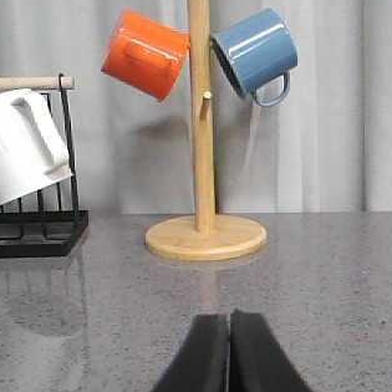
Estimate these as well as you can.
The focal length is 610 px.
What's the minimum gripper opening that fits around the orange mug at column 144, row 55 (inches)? My estimate is 2.9 in.
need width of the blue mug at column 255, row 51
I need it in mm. Just about 75 mm.
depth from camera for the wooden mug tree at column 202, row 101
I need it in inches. 24.4 in.
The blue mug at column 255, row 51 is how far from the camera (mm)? I'd estimate 616 mm.
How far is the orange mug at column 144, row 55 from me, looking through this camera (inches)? Depth: 24.4 in.
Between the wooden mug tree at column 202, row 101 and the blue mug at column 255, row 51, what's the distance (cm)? About 7.3 cm apart.
